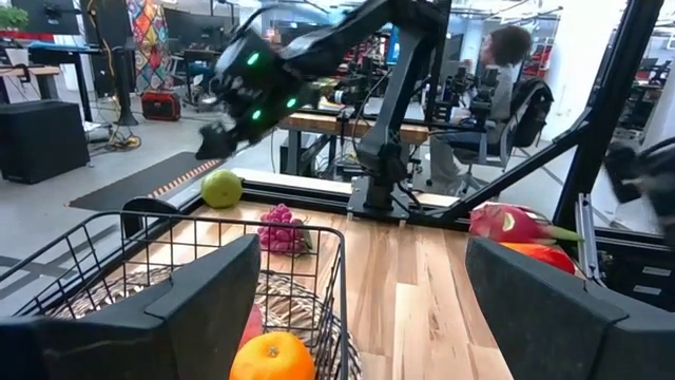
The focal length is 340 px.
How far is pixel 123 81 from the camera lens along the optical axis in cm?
388.2

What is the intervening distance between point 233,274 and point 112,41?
4710 mm

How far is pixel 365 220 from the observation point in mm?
699

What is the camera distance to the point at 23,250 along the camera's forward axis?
190.1 centimetres

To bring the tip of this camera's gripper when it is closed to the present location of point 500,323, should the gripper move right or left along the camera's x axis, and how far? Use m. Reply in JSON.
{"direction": "right", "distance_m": 0.032}

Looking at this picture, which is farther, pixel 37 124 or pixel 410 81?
pixel 37 124

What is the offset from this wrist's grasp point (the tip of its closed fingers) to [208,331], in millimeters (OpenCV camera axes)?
(-38, 11, -37)

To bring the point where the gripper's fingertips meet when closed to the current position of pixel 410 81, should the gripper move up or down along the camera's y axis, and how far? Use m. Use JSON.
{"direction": "up", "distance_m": 0.208}

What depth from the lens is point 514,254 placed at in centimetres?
8.9

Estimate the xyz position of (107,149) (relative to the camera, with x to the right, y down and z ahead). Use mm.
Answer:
(-2405, -447, 3501)

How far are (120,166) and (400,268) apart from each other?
3343 millimetres

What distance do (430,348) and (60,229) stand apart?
99.41 inches

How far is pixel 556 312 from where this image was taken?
0.227 feet

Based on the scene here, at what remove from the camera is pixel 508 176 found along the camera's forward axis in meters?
0.645

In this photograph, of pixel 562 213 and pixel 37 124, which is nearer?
pixel 562 213

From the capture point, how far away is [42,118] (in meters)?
2.672

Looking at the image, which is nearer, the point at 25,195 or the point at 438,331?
the point at 438,331

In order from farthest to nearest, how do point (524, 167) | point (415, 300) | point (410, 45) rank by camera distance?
1. point (524, 167)
2. point (410, 45)
3. point (415, 300)

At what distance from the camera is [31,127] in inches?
101.97

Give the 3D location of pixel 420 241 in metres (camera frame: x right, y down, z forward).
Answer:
(0.151, 0.091, 0.640)

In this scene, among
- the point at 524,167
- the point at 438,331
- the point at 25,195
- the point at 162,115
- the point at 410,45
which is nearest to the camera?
the point at 438,331

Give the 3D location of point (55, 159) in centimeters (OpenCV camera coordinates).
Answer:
(-236.2, -27.1, 280.8)

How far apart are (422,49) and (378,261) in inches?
14.10

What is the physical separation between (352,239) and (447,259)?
0.558 ft

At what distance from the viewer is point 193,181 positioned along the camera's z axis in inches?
114.95

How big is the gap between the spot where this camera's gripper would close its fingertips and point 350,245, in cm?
50.5

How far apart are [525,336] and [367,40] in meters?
0.546
